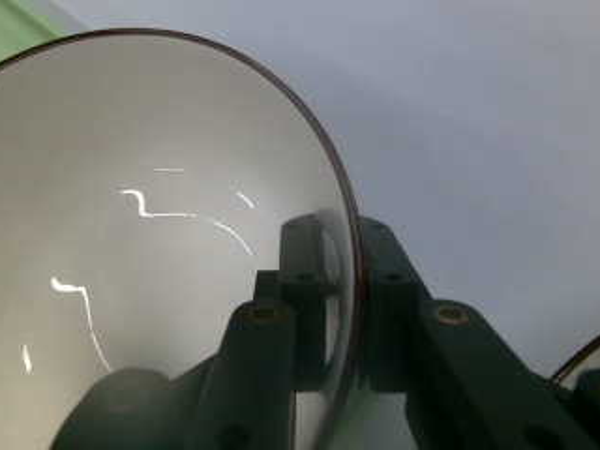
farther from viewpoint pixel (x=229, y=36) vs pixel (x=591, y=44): Pixel (x=229, y=36).
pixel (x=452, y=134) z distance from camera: 0.140 m.
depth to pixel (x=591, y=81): 0.136 m.
